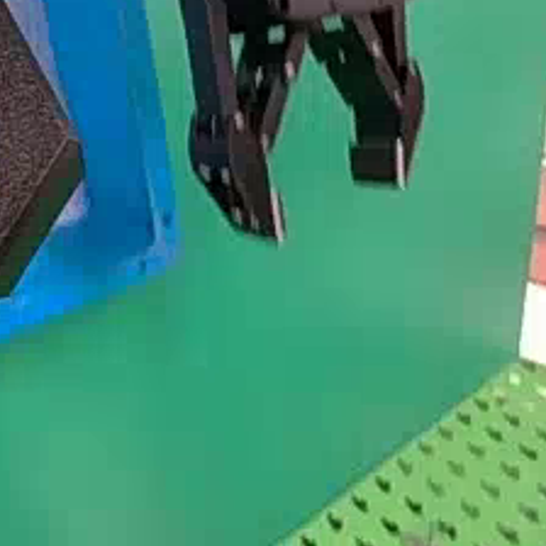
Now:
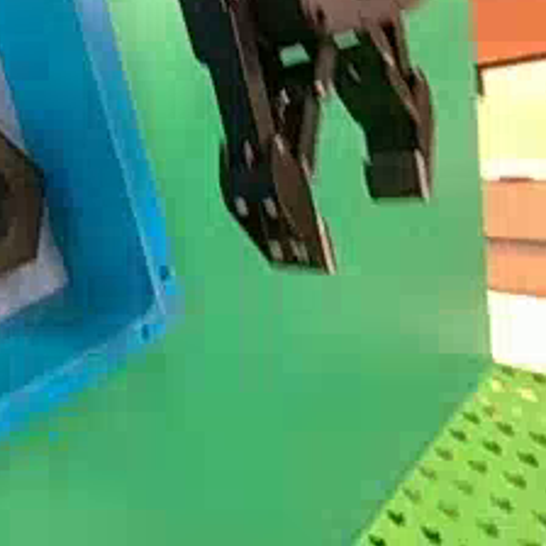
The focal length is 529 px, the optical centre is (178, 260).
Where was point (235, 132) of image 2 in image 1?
[203, 105]
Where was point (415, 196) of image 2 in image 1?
[389, 183]
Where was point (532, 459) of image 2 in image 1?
[533, 454]
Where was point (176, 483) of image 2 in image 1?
[169, 413]
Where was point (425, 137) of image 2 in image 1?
[408, 121]
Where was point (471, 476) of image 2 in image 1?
[467, 459]
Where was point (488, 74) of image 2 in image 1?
out of view
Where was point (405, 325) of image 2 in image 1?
[427, 304]
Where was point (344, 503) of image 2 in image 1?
[333, 461]
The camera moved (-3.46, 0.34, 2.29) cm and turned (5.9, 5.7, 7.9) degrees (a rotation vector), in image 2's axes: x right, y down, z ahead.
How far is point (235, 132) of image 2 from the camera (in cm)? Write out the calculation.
Match in image 1: (203, 105)
Lens distortion: small
With the camera's turn undone = (203, 105) rotated by (-5.9, -5.7, -7.9) degrees = (133, 164)
Shift in x = 133 - 235 = -102 px
Pixels from centre = 133 - 178 = -45 px
Depth = (focal length · move right - pixels from centre · move ahead) / shift = (529 · (-3.46) - (-45) · 2.29) / (-102) = (-1830.34 - (-103.05)) / (-102) = -1727.29 / (-102) = 16.9 cm
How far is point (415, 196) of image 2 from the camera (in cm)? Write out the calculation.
Match in image 1: (389, 183)
Lens distortion: small
With the camera's turn undone = (389, 183) rotated by (-5.9, -5.7, -7.9) degrees = (320, 216)
Shift in x = 320 - 415 = -95 px
Pixels from centre = 320 - 178 = 142 px
Depth = (focal length · move right - pixels from centre · move ahead) / shift = (529 · (-3.46) - 142 · 2.29) / (-95) = (-1830.34 - 325.18) / (-95) = -2155.52 / (-95) = 22.7 cm
